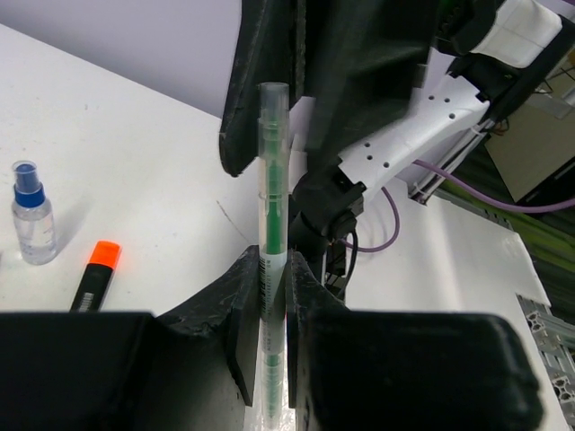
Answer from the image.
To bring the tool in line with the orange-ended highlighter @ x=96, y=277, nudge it left.
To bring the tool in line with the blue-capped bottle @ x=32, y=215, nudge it left.
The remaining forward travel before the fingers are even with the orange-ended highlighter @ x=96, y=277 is 106 millimetres.
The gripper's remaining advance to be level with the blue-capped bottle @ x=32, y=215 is 123 millimetres.
